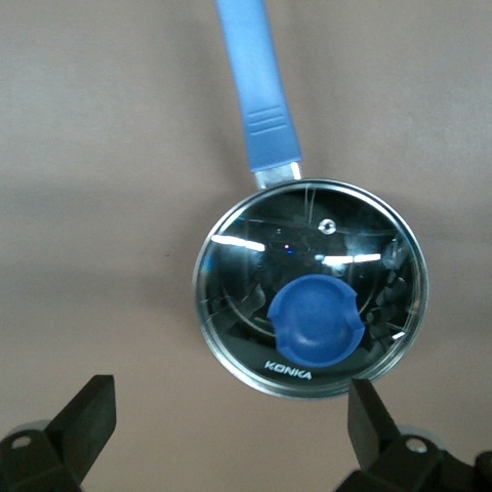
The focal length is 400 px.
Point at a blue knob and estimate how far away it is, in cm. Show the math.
Location: (312, 313)
Edges: (304, 276), (328, 366)
Apparent span = √((328 - 304)² + (366 - 276)²) = 93 px
Real span ≈ 6.1 cm
Depth = focal length × real span / apparent span = 400 × 6.1 / 93 = 26.2 cm
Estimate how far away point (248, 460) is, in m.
0.424
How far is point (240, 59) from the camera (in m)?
0.251
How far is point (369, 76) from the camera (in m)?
0.339
